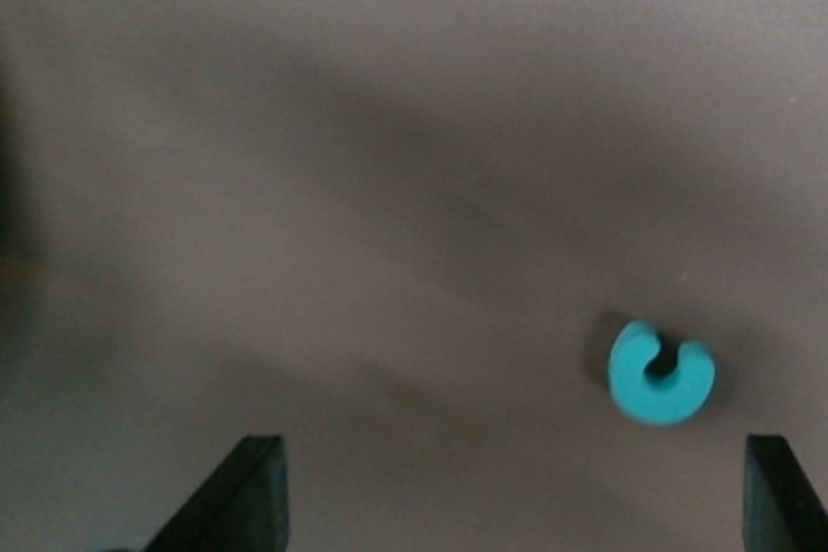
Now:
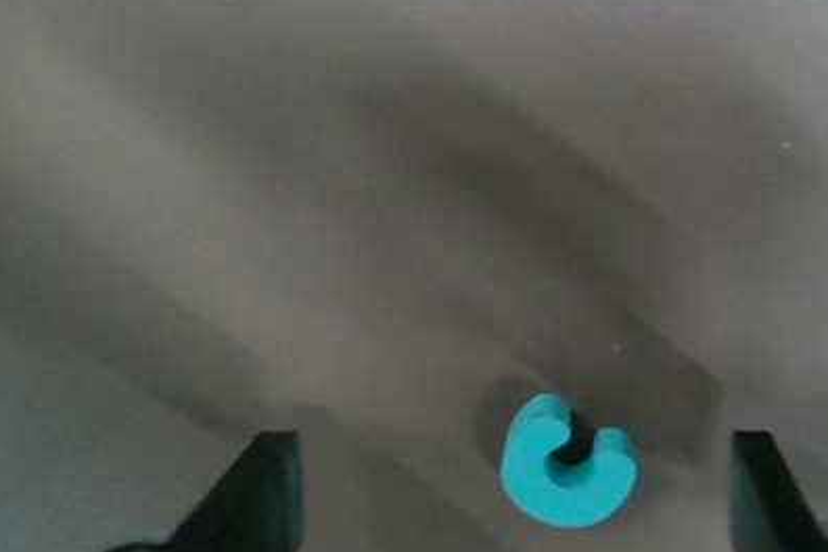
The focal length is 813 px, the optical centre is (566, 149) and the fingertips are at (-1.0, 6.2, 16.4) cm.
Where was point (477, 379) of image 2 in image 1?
[580, 314]
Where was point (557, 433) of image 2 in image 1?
[648, 351]
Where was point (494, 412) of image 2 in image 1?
[598, 339]
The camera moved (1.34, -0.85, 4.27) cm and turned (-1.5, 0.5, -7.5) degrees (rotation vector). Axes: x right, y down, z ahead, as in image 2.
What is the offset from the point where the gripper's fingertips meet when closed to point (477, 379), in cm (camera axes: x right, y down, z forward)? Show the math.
Match in image 1: (580, 314)
Lens distortion: small
Corrected for the turn = (580, 314) rotated by (1.5, -0.5, 7.5) degrees = (553, 292)
Parallax in y = 292 − 379 = -87 px
Pixels from centre = 292 − 149 = 143 px
Depth = (focal length × move down − pixels from centre × move ahead) / parallax = (813 × (-0.85) − 143 × 4.27) / (-87) = (-691.05 − 610.61) / (-87) = -1301.66 / (-87) = 15.0 cm
Right of the camera = (x − centre x) × depth / focal length = (477 − 566) × 15.0 / 813 = -1.6 cm
Down from the camera = (y − centre y) × depth / focal length = (379 − 149) × 15.0 / 813 = 4.2 cm
From the fingertips = (right, down, depth) − fingertips = (-1.6, 4.2, 15.0) − (-1.0, 6.2, 16.4) = (-0.6, -2.0, -1.4) cm
Is that point where the fingertips would close? no
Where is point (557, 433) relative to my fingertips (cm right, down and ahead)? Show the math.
Match in image 1: (648, 351)
Lens distortion: small
Corrected for the turn = (648, 351) rotated by (1.5, -0.5, 7.5) degrees = (615, 337)
Parallax in y = 337 − 433 = -96 px
Pixels from centre = 337 − 149 = 188 px
Depth = (focal length × move down − pixels from centre × move ahead) / parallax = (813 × (-0.85) − 188 × 4.27) / (-96) = (-691.05 − 802.76) / (-96) = -1493.81 / (-96) = 15.6 cm
Right of the camera = (x − centre x) × depth / focal length = (557 − 566) × 15.6 / 813 = -0.2 cm
Down from the camera = (y − centre y) × depth / focal length = (433 − 149) × 15.6 / 813 = 5.4 cm
From the fingertips = (right, down, depth) − fingertips = (-0.2, 5.4, 15.6) − (-1.0, 6.2, 16.4) = (0.8, -0.8, -0.8) cm
Is that point where the fingertips would close? yes
